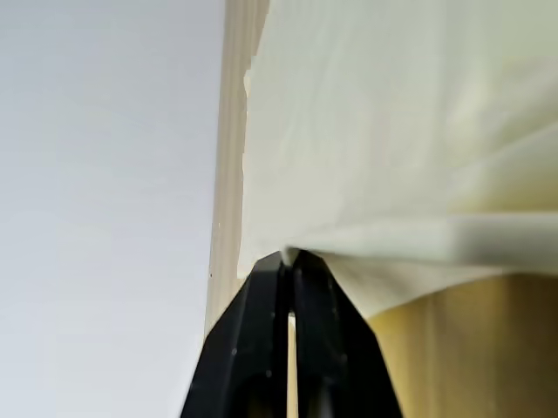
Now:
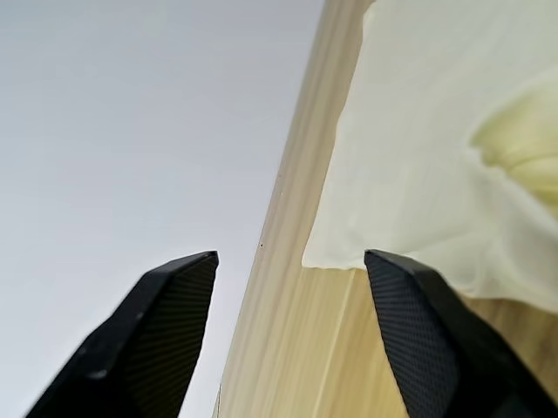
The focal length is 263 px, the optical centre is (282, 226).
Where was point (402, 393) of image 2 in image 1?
on the gripper
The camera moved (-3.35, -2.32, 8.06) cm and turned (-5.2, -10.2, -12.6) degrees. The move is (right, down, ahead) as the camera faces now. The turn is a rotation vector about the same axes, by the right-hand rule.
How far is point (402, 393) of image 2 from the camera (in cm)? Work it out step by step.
In image 1: it moves with the camera, so can't triangulate
Estimated depth ≈ 7.2 cm
